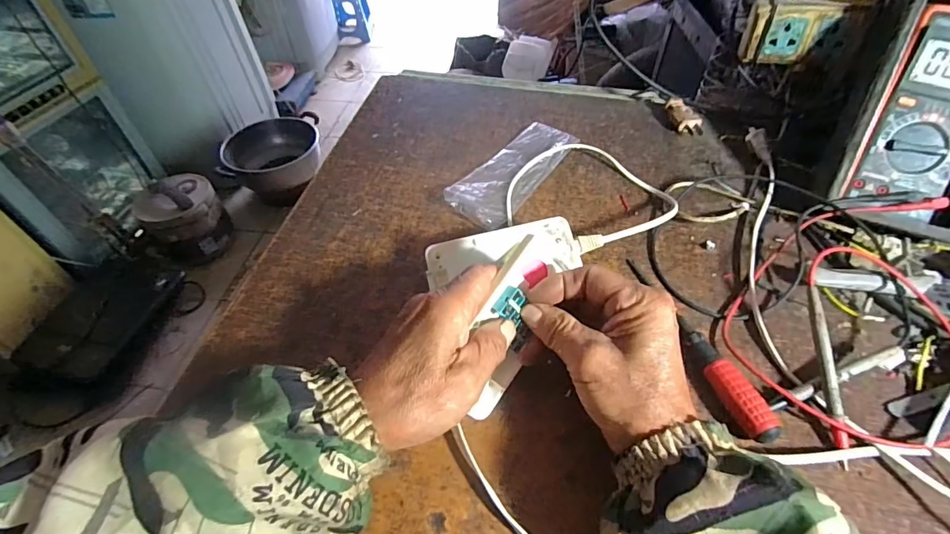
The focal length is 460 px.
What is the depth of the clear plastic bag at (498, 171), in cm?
49.0
